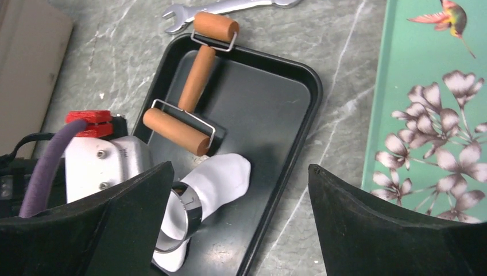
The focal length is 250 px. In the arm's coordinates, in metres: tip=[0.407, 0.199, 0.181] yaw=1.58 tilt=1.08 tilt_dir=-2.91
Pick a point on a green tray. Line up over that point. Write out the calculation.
Green tray: at (430, 97)
Spot straight below the gripper: (293, 172)
Offset right in the image ≈ 0.142 m
Offset up in the image ≈ 0.077 m
Image right, in the arm's axes = (cos(yaw), sin(yaw)) = (cos(1.58), sin(1.58)) = (-0.009, 1.000)
Image up, in the arm's axes = (-sin(yaw), cos(yaw)) = (-1.000, -0.009)
Move = offset right × image right + offset up × image up = 0.142 × (-0.009, 1.000) + 0.077 × (-1.000, -0.009) = (-0.078, 0.141) m
Goal = tip + move = (0.407, 0.199) + (-0.078, 0.141) = (0.329, 0.340) m
Length of the move = √((-0.078)² + 0.141²) = 0.161 m
Lined up already (within 0.02 m)? 0.161 ≥ 0.02, so no
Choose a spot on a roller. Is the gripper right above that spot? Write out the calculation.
Roller: at (217, 27)
Spot straight below the gripper: (293, 172)
Offset right in the image ≈ -0.087 m
Offset up in the image ≈ 0.186 m
Image right, in the arm's axes = (cos(yaw), sin(yaw)) = (cos(1.58), sin(1.58)) = (-0.009, 1.000)
Image up, in the arm's axes = (-sin(yaw), cos(yaw)) = (-1.000, -0.009)
Move = offset right × image right + offset up × image up = -0.087 × (-0.009, 1.000) + 0.186 × (-1.000, -0.009) = (-0.185, -0.089) m
Goal = tip + move = (0.407, 0.199) + (-0.185, -0.089) = (0.222, 0.110) m
Length of the move = √((-0.185)² + (-0.089)²) = 0.205 m
Lined up (within 0.02 m)? 0.205 ≥ 0.02, so no
